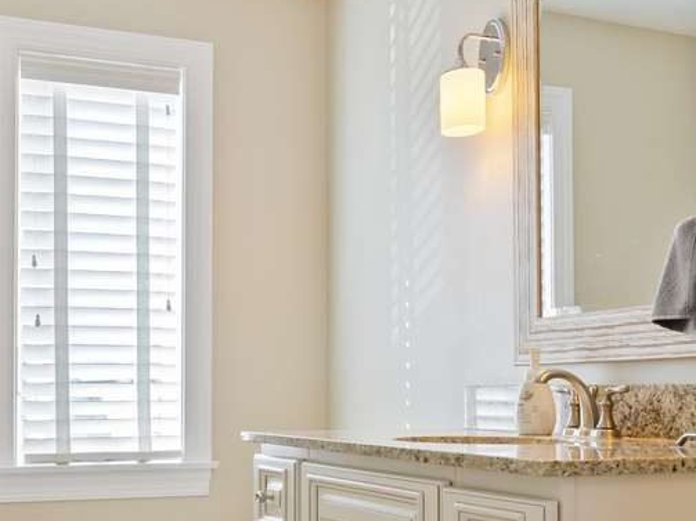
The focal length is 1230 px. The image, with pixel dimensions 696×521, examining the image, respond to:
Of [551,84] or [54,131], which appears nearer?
[551,84]

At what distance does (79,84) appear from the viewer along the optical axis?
356 cm

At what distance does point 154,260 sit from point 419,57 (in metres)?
0.99

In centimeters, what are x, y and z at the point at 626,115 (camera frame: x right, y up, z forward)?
(53, 28, 233)

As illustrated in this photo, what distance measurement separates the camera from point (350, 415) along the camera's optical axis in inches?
142

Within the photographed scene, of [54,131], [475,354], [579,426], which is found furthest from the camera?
[54,131]

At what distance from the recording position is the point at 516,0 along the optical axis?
2.75 meters

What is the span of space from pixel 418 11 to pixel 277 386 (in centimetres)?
121

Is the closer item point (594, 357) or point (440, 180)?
point (594, 357)

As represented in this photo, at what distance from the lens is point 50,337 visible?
11.4ft

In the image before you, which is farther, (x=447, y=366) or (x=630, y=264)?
(x=447, y=366)

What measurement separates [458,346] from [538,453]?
4.11ft

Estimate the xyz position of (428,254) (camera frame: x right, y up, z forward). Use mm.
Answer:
(208, 14, 3162)

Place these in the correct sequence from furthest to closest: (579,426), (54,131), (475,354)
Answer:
(54,131) → (475,354) → (579,426)

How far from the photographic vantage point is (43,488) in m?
3.43

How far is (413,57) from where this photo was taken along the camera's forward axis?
10.8ft

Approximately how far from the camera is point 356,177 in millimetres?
3625

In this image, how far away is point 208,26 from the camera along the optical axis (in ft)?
12.3

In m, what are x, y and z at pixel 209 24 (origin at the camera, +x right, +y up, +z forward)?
(-0.41, 0.70, 3.75)

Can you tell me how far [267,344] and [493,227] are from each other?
3.67 feet

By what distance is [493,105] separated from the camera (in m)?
2.85

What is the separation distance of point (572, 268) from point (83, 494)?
1.68 meters

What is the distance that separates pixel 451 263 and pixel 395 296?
36cm
